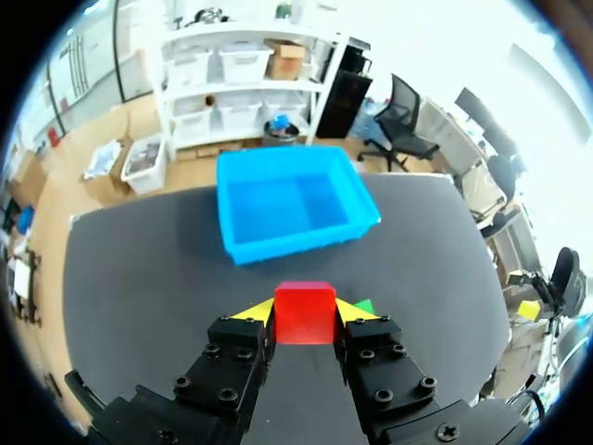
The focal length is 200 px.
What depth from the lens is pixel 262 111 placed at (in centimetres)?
121.0

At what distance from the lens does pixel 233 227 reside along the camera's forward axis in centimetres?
30.1

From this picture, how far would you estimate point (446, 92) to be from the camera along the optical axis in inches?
66.75

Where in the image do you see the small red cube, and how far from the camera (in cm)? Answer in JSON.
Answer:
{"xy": [304, 301], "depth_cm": 9.7}

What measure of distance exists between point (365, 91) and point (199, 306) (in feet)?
5.595

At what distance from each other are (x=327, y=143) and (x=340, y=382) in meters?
1.769

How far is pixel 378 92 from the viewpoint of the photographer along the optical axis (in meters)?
1.535

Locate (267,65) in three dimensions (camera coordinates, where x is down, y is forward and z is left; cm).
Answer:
(-105.6, 93.9, 24.6)

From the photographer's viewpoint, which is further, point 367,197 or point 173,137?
point 173,137

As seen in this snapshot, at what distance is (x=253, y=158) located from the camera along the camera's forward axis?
304 mm

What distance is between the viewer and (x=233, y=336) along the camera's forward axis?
69mm

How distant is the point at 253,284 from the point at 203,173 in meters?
1.248

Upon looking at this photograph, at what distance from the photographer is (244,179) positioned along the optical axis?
33.4cm

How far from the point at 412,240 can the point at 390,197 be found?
0.116 meters

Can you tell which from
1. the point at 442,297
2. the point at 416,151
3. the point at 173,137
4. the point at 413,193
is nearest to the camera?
the point at 442,297

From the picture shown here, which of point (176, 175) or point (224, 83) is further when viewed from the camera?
point (176, 175)

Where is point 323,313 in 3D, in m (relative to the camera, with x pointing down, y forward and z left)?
(0.047, 0.097, -0.010)

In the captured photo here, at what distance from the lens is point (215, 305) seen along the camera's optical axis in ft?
0.781
